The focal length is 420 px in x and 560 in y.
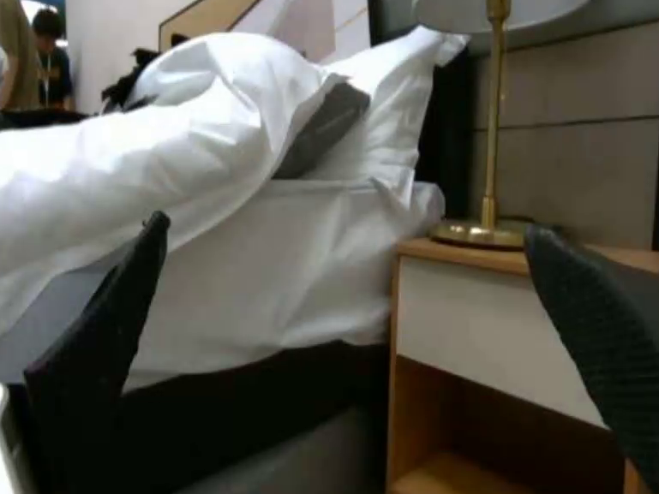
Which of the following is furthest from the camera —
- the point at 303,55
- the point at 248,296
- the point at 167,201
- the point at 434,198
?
the point at 303,55

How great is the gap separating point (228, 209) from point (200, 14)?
56.16 inches

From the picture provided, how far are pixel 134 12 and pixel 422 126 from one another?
2042 mm

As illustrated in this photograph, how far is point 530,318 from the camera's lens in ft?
1.94

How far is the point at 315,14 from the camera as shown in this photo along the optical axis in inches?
45.26

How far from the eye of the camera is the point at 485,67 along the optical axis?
901 mm

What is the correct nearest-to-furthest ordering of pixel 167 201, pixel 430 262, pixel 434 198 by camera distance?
pixel 167 201
pixel 430 262
pixel 434 198

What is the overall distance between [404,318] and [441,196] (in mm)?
280

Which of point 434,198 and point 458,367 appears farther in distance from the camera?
point 434,198

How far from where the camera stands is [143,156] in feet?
1.49

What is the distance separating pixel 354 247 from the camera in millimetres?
723

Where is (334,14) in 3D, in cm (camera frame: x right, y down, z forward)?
(1.3, -46.3, 110.2)

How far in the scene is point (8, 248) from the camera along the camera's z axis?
0.36 meters

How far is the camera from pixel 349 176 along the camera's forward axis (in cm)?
79.6

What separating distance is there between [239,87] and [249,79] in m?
0.02

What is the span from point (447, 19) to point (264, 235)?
0.49 m

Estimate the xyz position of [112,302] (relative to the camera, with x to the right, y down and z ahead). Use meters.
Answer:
(-0.048, 0.009, 0.090)

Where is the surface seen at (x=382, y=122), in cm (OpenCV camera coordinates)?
(10.8, -19.2, 85.6)

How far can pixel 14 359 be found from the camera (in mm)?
72

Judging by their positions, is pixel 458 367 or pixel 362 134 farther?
pixel 362 134

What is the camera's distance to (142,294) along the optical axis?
106 mm

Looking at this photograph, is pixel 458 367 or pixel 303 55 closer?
pixel 458 367

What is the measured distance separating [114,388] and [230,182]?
455 mm
